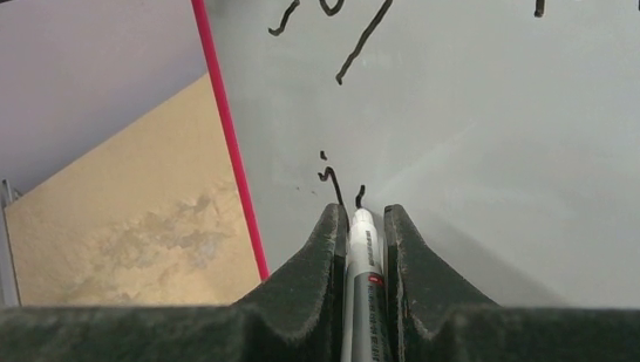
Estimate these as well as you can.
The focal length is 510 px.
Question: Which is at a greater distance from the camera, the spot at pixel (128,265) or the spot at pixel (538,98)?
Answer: The spot at pixel (128,265)

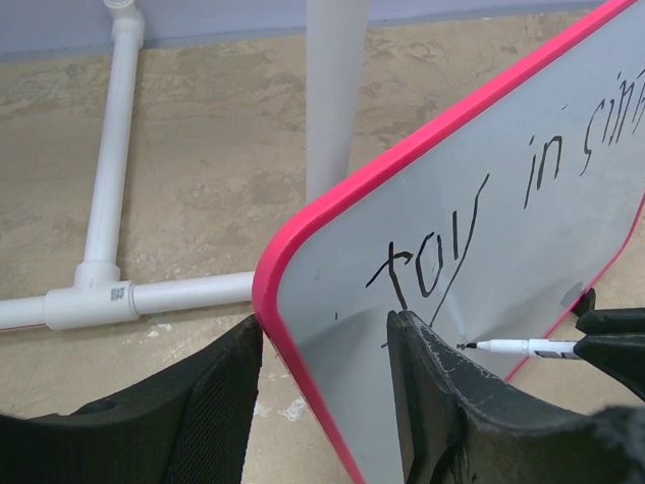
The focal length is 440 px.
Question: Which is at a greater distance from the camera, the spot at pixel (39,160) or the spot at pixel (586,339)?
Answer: The spot at pixel (39,160)

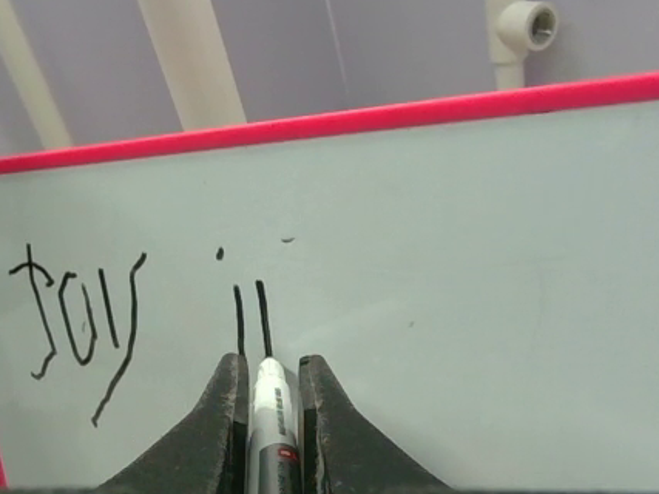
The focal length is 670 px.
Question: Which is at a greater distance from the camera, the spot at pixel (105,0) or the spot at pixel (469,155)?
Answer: The spot at pixel (105,0)

